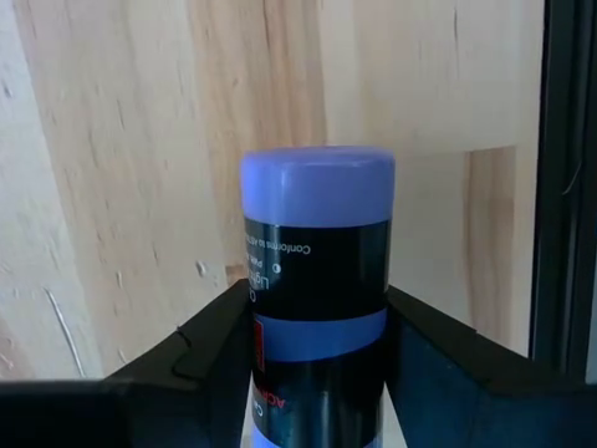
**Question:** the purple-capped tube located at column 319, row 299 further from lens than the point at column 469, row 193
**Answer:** no

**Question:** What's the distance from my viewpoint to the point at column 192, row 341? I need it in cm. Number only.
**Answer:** 7.0

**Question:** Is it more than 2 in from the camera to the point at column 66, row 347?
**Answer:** yes

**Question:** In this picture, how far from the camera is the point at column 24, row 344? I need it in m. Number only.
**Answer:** 0.120

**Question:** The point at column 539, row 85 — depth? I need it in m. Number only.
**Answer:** 0.119

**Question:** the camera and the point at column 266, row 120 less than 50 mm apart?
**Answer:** no

